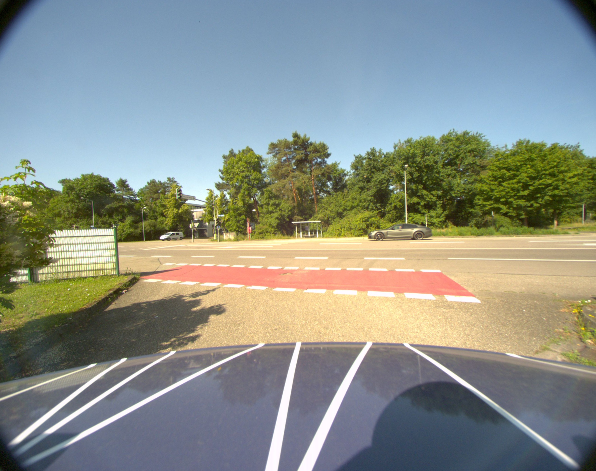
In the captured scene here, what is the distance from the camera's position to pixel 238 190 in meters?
39.2

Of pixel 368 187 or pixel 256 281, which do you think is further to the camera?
pixel 368 187

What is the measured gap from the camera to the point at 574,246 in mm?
9952

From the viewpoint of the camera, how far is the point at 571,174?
61.6ft

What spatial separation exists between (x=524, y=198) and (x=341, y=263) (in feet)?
80.2

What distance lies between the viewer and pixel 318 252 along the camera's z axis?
1162cm

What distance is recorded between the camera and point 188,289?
581cm

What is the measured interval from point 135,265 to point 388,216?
31.3m

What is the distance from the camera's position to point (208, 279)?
22.2 feet

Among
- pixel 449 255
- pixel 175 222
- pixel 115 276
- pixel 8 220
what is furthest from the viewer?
pixel 175 222

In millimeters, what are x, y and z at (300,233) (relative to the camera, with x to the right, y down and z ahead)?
(186, -788, 34993)

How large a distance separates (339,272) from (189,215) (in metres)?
52.8

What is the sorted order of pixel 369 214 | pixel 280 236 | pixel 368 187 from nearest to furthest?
pixel 369 214 → pixel 280 236 → pixel 368 187

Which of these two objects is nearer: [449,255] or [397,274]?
[397,274]

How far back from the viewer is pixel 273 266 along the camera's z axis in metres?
8.36

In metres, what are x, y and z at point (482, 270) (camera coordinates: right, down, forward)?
(5.53, 0.99, 6.30)

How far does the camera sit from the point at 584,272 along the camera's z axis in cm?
567

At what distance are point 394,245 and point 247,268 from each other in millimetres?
9644

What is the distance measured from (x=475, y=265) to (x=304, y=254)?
6959 millimetres

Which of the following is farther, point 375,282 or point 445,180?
point 445,180

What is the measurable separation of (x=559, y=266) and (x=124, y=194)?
6697 centimetres

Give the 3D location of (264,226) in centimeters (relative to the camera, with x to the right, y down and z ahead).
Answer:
(-559, -178, 3345)

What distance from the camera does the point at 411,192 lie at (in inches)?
1185
